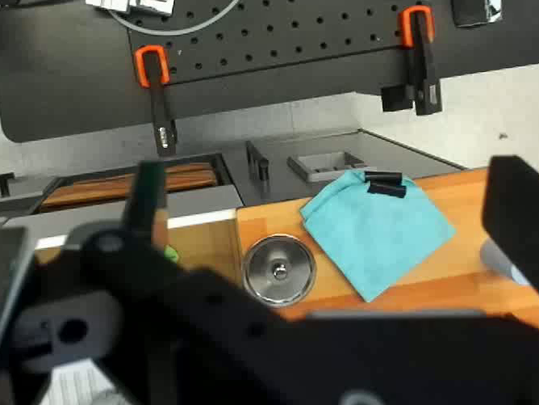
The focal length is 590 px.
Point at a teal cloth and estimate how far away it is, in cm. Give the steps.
Pixel: (377, 230)
Endpoints: (338, 178), (412, 268)
Size in the image = sqrt((412 - 338)^2 + (268 - 178)^2) = 117 px
Real size ≈ 15.1 cm
Distance from the camera = focal length * real size / size in the image = 590 * 15.1 / 117 = 76.1 cm
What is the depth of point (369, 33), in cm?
61.6
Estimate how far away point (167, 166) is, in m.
1.351
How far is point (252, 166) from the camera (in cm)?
110.1
